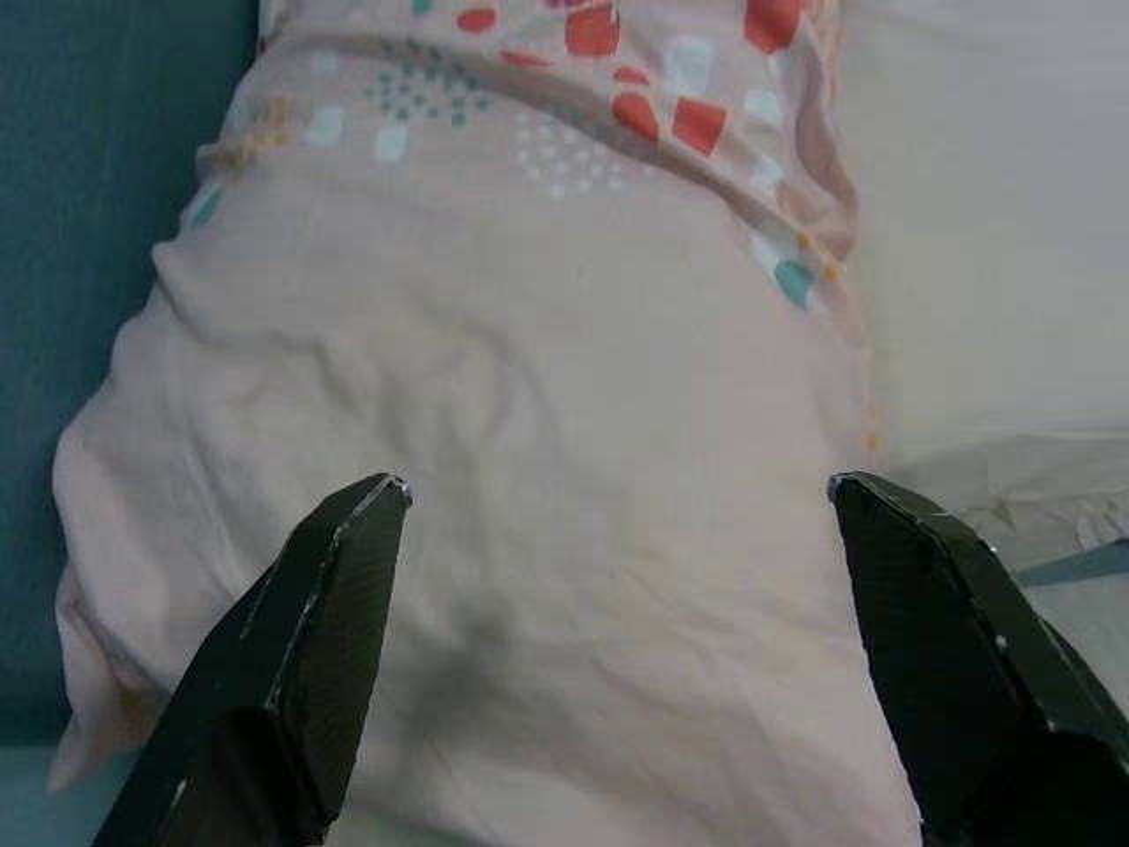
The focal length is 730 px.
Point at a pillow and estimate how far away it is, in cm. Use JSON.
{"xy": [503, 254], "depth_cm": 29.5}
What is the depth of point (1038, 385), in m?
0.371
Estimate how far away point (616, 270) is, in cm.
29.3
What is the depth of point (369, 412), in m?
0.270
